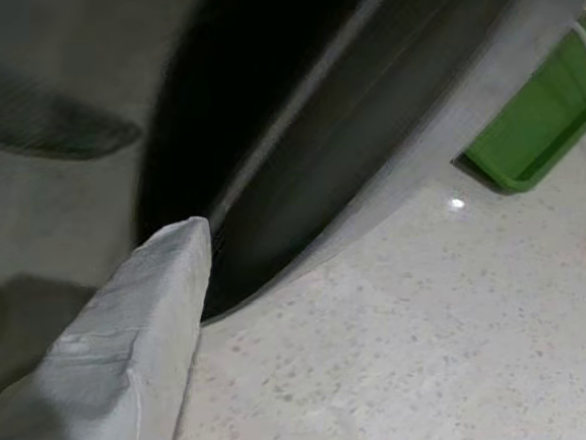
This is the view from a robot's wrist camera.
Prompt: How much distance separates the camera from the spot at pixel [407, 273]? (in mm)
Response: Maybe 360 mm.

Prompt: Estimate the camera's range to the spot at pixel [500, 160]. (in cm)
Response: The spot at pixel [500, 160] sits about 43.7 cm away.

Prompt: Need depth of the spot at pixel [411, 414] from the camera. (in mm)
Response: The spot at pixel [411, 414] sits about 314 mm away.

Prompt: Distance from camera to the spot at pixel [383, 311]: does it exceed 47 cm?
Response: No

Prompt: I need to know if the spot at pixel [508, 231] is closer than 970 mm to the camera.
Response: Yes

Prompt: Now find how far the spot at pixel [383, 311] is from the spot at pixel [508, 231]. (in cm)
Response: Close to 12.6 cm.

